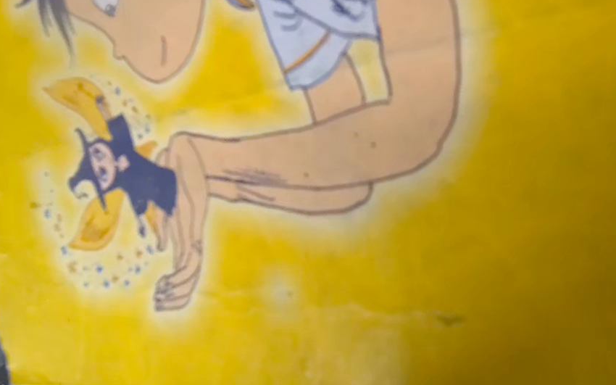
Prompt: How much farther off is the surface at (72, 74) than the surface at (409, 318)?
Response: 4.9 centimeters, approximately.

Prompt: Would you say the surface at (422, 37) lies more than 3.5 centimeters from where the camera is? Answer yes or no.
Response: Yes.

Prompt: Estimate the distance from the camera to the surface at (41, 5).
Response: About 11.9 centimeters from the camera.

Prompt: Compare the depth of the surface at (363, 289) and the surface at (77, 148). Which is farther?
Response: The surface at (77, 148) is farther.

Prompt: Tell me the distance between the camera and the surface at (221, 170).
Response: Its depth is about 9.1 centimeters.

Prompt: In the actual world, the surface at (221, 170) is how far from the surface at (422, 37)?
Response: About 4.4 centimeters, straight-line.

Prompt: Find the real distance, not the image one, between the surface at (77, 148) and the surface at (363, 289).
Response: About 7.9 centimeters apart.

